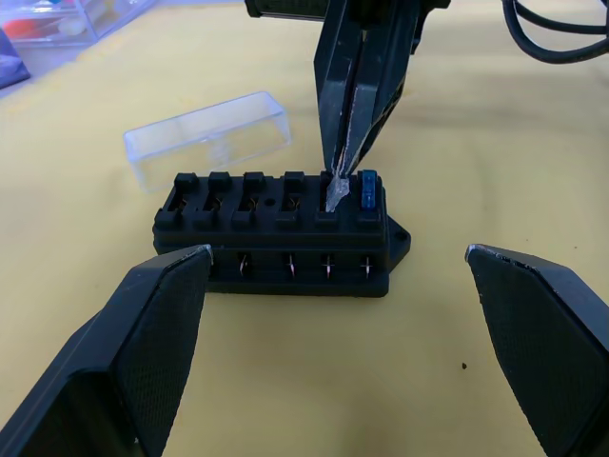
The surface at x=522, y=264 from the blue fuse seen at x=369, y=188, distance? Measure in cm. Number only.
6.9
The surface at x=328, y=118 from the surface at x=506, y=292, distance? Measure in cm. Number only.
7.9
The surface at x=333, y=339 from the surface at x=184, y=272, distance? Measure in cm. Number only.
7.1
The surface at x=376, y=19 from the surface at x=358, y=443, distance? Measure in cm. Number only.
13.8
distance from camera to the surface at x=506, y=292? Measure in cm. Number only.
8.4
Which is farther out, the blue fuse seen at x=369, y=188 or the surface at x=522, y=264?
blue fuse seen at x=369, y=188
Hey, which is nearer the camera, the surface at x=358, y=443 or the surface at x=333, y=339?
surface at x=358, y=443
the surface at x=184, y=272 further from lens than the surface at x=328, y=118
no
